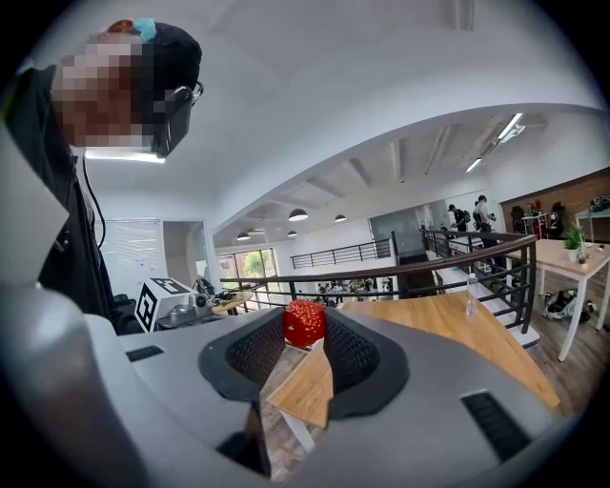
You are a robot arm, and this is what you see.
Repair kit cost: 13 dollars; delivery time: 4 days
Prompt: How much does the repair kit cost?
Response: 13 dollars

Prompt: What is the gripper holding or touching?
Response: It appears to be holding a red object with small yellow specks, which looks like a strawberry.

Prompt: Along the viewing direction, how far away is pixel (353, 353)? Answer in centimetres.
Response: Approximately 7.1 centimetres

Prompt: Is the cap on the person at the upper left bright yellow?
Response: No, the cap is black or very dark, not bright yellow.

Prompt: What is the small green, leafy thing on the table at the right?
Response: It is a small potted plant.

